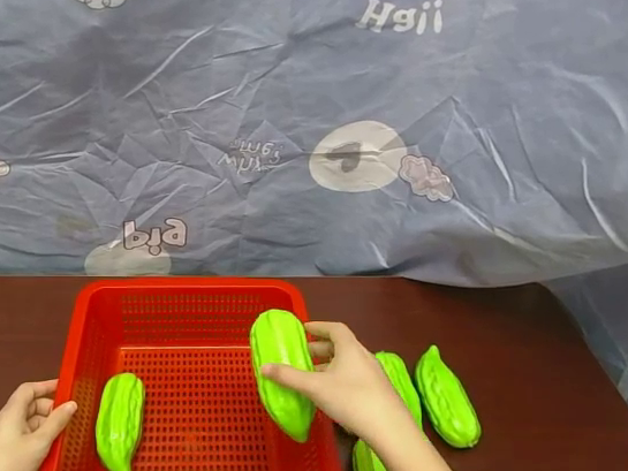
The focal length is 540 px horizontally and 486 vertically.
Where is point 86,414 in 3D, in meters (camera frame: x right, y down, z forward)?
(-0.235, 0.209, 0.537)

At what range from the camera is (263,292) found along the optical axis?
0.661m

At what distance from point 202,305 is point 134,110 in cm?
27.8

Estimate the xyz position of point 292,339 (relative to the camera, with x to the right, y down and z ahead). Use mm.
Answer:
(-20, 102, 489)

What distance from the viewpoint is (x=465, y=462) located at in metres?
0.643

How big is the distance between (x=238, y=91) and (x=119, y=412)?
0.430 m

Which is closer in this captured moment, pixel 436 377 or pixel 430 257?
pixel 436 377

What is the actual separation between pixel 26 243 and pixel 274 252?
1.291 feet

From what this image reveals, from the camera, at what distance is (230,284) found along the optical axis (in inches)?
26.44

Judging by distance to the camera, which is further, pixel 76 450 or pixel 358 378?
pixel 76 450

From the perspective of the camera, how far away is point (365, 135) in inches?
29.54

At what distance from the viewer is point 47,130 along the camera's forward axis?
2.034 feet

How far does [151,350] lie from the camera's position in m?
0.675

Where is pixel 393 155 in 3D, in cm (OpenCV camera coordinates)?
(10.3, -12.1, 77.4)

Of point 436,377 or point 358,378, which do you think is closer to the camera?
point 358,378

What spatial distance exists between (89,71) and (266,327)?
0.363 metres

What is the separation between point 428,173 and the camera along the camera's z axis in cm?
74.8

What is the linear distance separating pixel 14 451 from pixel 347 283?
58.6 centimetres

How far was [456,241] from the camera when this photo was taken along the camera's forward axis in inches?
28.87

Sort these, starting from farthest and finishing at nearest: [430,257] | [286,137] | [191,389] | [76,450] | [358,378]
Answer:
[430,257] → [286,137] → [191,389] → [76,450] → [358,378]

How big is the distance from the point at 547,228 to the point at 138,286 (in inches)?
18.16

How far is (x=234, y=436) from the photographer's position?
0.609m

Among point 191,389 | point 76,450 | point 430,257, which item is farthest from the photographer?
point 430,257
